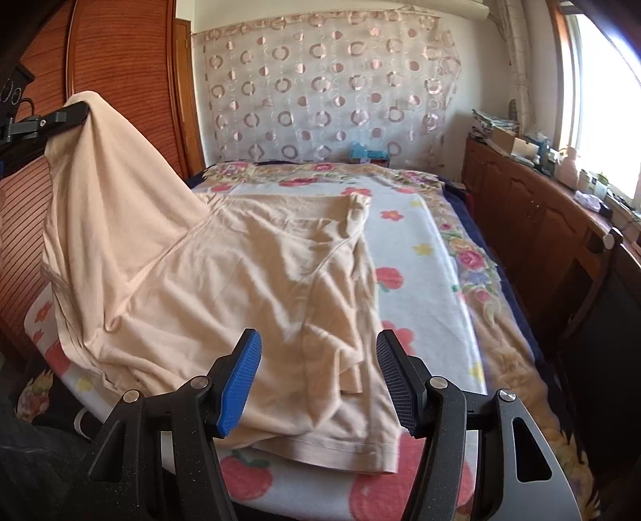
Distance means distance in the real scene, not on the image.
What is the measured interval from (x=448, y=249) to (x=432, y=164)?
1.556m

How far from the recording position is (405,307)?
0.251m

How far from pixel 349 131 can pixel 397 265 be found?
6.560ft

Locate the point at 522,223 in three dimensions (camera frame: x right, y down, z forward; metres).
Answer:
(1.155, -0.281, 1.019)

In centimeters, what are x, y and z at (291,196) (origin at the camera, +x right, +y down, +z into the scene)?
(-5.0, -14.8, 46.2)

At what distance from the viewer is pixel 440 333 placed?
22.1 cm

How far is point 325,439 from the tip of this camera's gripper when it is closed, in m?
0.074

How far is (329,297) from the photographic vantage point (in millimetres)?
225

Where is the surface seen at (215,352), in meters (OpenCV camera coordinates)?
(-0.094, 0.072, 0.206)

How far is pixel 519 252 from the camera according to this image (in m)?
1.055

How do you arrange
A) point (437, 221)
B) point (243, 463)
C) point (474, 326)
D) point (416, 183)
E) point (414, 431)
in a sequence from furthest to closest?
point (416, 183)
point (437, 221)
point (474, 326)
point (243, 463)
point (414, 431)

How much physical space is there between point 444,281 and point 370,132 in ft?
6.627

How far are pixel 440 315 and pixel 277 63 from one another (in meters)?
2.282

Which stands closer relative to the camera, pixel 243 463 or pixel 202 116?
pixel 243 463

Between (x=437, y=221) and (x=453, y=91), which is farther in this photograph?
(x=453, y=91)

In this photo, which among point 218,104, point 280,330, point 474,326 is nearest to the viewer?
point 280,330

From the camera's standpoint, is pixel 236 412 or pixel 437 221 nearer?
pixel 236 412

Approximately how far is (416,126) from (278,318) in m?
2.163

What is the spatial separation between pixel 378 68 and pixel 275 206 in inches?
76.42

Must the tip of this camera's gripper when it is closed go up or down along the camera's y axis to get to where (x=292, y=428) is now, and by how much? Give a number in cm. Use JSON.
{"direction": "down", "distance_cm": 6.4}

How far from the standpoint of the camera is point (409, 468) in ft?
0.410

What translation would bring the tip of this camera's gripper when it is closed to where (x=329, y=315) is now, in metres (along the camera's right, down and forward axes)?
(0.009, 0.000, 0.082)

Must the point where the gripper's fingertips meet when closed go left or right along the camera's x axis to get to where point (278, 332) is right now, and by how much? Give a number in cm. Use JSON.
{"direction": "left", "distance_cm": 3.7}

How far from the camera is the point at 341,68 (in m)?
1.513

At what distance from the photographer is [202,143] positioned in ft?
6.717

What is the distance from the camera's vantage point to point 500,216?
4.124 ft

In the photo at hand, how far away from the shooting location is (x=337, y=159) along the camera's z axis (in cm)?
206.3
